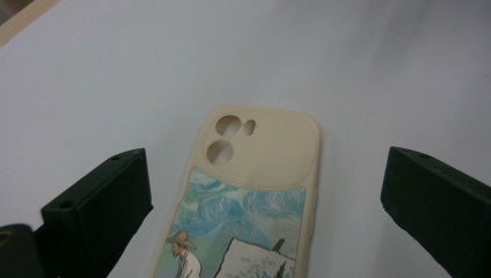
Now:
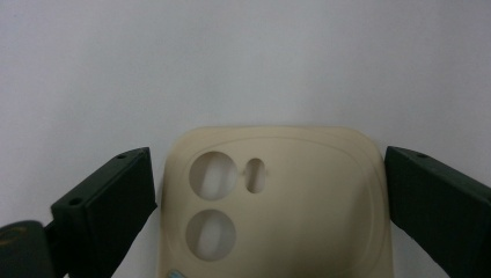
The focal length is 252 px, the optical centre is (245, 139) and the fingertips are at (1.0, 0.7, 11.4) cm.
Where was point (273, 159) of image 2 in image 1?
[262, 121]
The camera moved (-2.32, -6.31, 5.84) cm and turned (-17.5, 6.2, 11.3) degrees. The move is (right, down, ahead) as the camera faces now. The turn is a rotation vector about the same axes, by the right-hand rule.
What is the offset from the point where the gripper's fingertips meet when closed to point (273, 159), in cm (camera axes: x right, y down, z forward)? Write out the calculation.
In image 1: (262, 121)
Lens distortion: small
Without the rotation = (262, 121) rotated by (17.5, -6.2, -11.3) degrees = (223, 39)
Parallax in y = 39 - 159 = -120 px
Pixels from centre = 39 - 139 = -100 px
Depth = (focal length * move down - pixels from centre * move ahead) / parallax = (252 * (-6.31) - (-100) * 5.84) / (-120) = (-1590.12 - (-584)) / (-120) = -1006.12 / (-120) = 8.4 cm
Right of the camera = (x - centre x) * depth / focal length = (273 - 245) * 8.4 / 252 = 0.9 cm
Down from the camera = (y - centre y) * depth / focal length = (159 - 139) * 8.4 / 252 = 0.7 cm
From the fingertips = (right, down, depth) - fingertips = (0.9, 0.7, 8.4) - (1.0, 0.7, 11.4) = (-0.1, 0.0, -3.0) cm
Between the fingers? maybe
